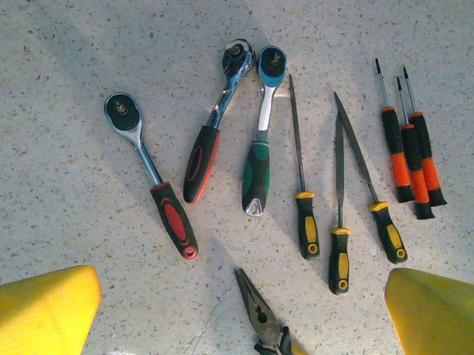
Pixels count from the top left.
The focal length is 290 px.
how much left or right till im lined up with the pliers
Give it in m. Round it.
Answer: 0.02 m right
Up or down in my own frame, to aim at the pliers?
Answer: down
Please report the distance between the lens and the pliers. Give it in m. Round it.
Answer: 0.25 m
